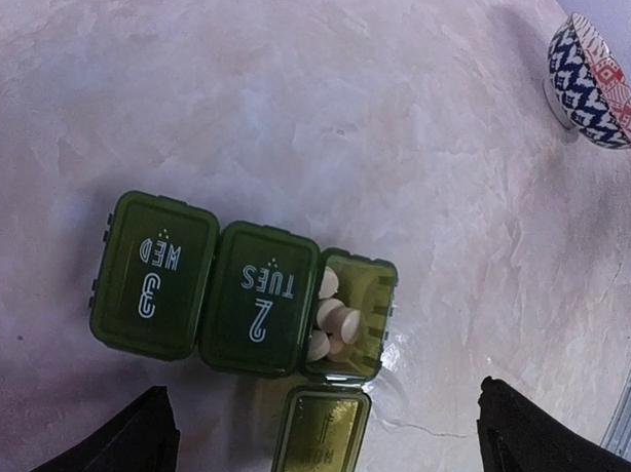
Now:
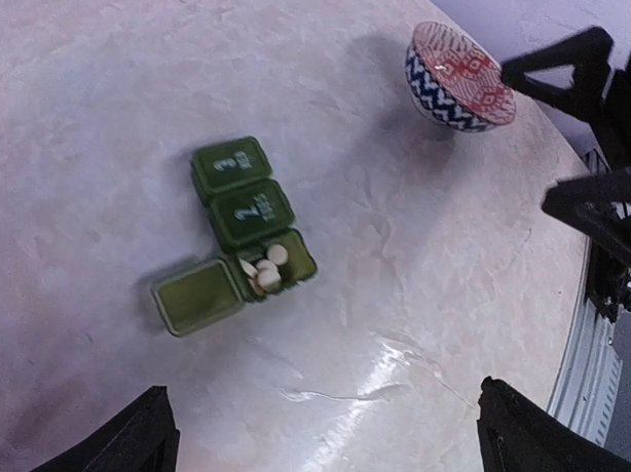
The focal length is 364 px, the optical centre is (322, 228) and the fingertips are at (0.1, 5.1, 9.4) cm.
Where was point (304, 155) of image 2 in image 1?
[447, 118]
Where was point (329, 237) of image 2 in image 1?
[464, 229]
